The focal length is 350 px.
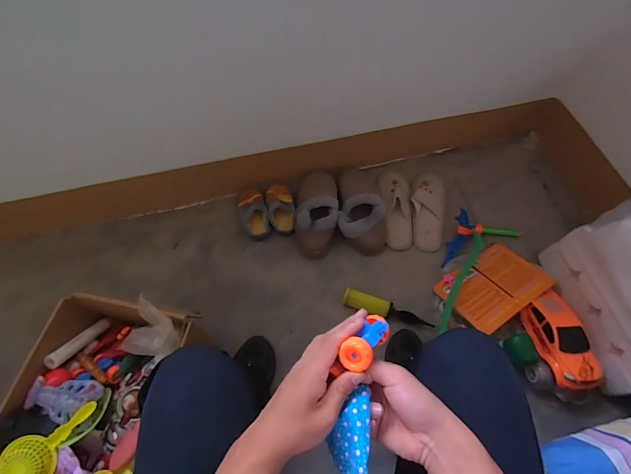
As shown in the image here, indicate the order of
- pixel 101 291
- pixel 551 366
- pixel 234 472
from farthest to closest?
pixel 101 291 > pixel 551 366 > pixel 234 472

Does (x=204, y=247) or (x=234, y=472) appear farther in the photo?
(x=204, y=247)

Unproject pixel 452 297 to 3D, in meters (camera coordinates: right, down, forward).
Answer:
(0.339, 0.150, 0.870)

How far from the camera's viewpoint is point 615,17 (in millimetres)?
909

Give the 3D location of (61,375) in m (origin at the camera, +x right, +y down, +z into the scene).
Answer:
(-0.488, 0.266, 0.676)

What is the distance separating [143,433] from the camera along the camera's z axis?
0.387m

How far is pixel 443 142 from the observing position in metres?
1.215

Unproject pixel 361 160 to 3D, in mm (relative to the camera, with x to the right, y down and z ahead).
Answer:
(157, -261, 1201)

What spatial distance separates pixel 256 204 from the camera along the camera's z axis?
100.0 centimetres

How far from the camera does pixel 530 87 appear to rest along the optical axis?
1134 mm

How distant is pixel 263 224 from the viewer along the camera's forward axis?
3.290 feet

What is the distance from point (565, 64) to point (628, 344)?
795 mm

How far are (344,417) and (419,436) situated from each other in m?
0.076

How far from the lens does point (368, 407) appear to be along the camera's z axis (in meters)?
0.365

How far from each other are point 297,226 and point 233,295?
0.257 metres

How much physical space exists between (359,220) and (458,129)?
54.6 centimetres

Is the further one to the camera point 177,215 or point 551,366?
point 177,215

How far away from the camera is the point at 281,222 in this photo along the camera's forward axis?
1000 mm

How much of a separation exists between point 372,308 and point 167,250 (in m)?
0.597

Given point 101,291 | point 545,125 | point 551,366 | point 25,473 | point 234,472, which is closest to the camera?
point 234,472

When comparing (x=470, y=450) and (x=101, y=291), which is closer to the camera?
(x=470, y=450)

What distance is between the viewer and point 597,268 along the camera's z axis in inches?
31.46

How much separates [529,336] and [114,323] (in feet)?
3.195
